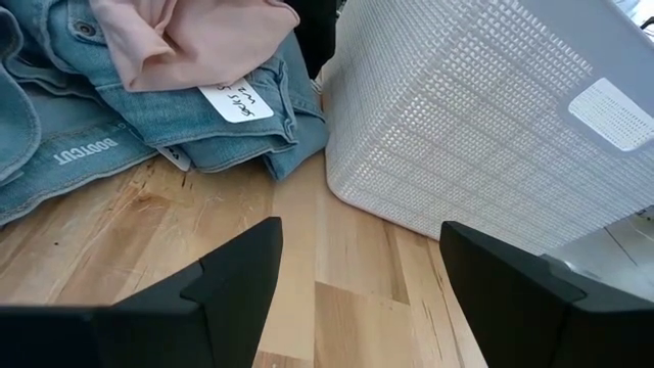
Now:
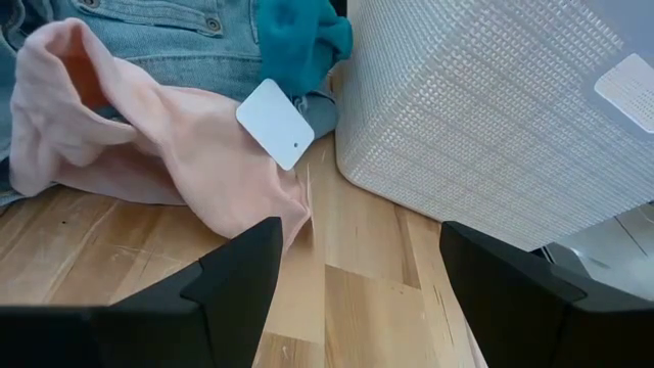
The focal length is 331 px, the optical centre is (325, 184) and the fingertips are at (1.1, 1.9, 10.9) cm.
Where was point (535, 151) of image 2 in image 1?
[518, 169]
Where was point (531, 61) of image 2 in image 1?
[509, 85]
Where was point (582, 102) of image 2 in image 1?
[559, 122]
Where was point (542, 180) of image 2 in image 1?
[525, 196]
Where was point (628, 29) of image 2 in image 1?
[596, 56]
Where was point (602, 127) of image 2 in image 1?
[579, 145]
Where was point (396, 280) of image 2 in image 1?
[386, 296]
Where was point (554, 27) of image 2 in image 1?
[528, 53]
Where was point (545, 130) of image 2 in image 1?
[525, 148]
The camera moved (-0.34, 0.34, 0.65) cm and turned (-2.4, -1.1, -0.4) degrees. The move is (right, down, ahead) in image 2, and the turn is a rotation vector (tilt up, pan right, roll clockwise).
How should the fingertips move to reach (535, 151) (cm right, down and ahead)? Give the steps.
Match in image 1: (518, 169)
Lens distortion: small
Corrected for the turn = (518, 169) rotated by (2.4, 1.1, 0.4) degrees = (527, 156)
Shift in x = 527 - 535 = -8 px, too small to triangulate
Depth ≈ 25.7 cm
Right of the camera ≈ 16.5 cm
Down from the camera ≈ -2.6 cm
Offset = (right, down, depth) - fingertips = (16.5, -2.6, 25.7) - (1.1, 1.9, 10.9) = (15.4, -4.5, 14.8) cm
Between the fingers? no
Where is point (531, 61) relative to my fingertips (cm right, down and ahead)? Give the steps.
Match in image 1: (509, 85)
Lens distortion: small, but the shift is too small to rely on once the turn is undone
Depth ≈ 20.6 cm
Right of the camera ≈ 13.0 cm
Down from the camera ≈ -7.7 cm
Offset = (right, down, depth) - fingertips = (13.0, -7.7, 20.6) - (1.1, 1.9, 10.9) = (11.9, -9.6, 9.7) cm
Between the fingers? no
